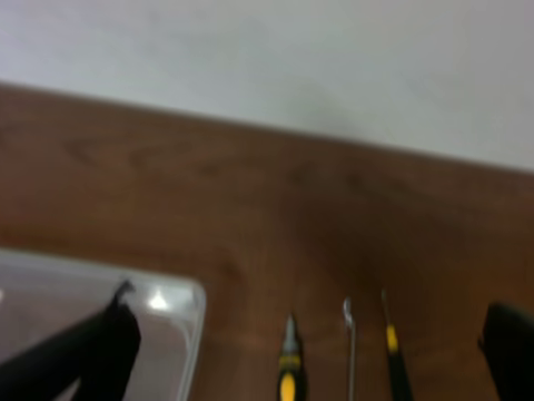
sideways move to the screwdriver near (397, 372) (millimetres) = right by 106
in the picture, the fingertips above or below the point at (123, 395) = above
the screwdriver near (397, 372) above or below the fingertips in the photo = below
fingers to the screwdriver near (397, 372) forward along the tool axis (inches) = 9.2
